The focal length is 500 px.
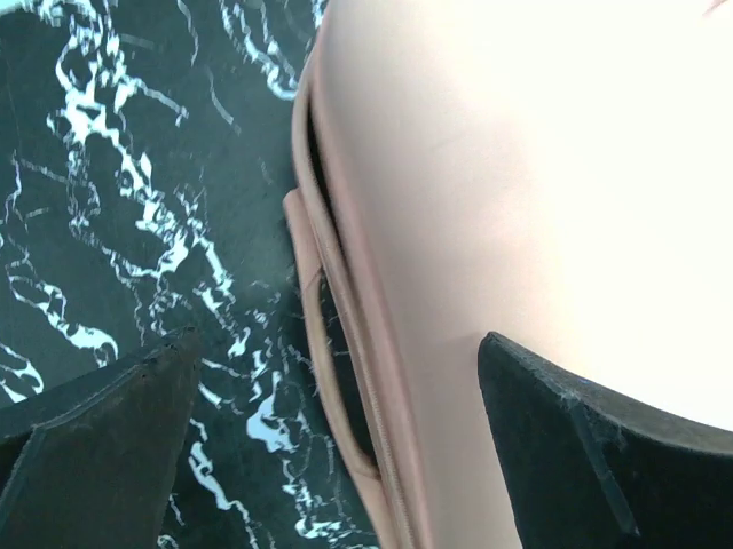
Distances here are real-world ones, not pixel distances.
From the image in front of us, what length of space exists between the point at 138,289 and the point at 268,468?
15.6cm

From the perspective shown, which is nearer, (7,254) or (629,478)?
(629,478)

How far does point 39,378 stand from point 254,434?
0.502ft

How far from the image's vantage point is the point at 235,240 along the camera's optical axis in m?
0.350

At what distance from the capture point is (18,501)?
0.065 metres

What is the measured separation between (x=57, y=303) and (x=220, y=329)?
0.371ft

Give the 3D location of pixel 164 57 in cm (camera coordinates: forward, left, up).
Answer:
(34.7, 14.5, 15.5)

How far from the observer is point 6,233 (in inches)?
12.92

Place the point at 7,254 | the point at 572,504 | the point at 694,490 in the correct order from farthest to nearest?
the point at 7,254
the point at 572,504
the point at 694,490

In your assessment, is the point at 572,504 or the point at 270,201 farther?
the point at 270,201

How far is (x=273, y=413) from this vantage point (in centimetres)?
35.0

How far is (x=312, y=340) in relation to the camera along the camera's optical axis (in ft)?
1.145

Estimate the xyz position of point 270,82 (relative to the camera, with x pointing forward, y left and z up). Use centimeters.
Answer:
(35.7, 7.0, 13.9)

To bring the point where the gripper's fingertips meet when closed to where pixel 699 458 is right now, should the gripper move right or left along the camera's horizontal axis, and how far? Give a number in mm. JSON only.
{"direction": "right", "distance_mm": 48}

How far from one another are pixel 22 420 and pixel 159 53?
1.107 ft

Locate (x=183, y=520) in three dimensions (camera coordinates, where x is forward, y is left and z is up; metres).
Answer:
(0.338, 0.128, -0.173)

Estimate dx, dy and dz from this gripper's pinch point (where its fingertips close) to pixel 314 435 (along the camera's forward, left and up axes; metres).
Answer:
(0.204, 0.029, -0.096)

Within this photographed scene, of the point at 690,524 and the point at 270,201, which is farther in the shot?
the point at 270,201

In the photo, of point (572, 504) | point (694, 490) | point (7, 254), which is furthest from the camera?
point (7, 254)

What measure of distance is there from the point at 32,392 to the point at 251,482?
0.163 meters

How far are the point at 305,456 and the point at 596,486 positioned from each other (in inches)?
11.74

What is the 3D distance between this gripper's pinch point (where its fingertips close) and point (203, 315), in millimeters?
224

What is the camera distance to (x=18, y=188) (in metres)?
0.330

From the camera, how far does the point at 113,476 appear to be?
9.2 cm

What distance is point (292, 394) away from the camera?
352mm

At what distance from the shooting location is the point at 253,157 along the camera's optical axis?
35.4 centimetres

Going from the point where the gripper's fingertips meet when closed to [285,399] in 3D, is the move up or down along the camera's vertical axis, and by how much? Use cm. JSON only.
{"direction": "down", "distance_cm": 7.1}
